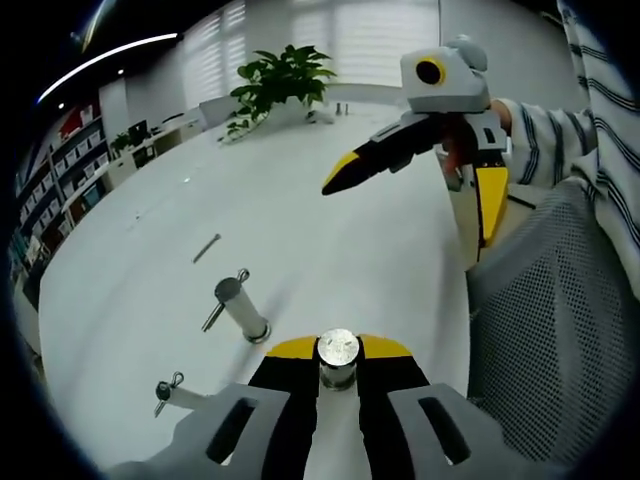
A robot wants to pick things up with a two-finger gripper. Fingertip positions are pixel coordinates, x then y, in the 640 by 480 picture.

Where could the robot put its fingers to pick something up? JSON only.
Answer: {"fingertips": [[215, 323], [266, 306]]}

